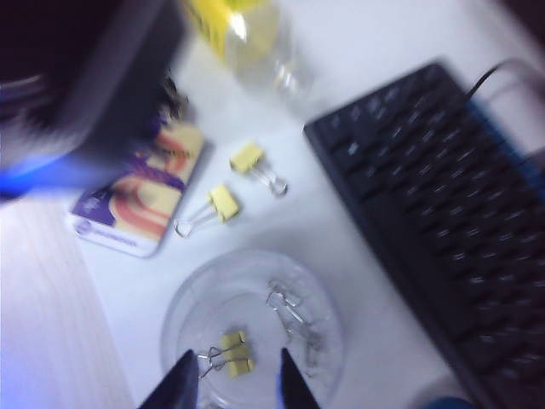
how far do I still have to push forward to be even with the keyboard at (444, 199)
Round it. 19 cm.
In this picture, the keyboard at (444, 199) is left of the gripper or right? Right.
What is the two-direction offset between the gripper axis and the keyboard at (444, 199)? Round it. Right by 13 cm, down by 7 cm.
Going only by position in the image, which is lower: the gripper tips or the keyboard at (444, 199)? The gripper tips.
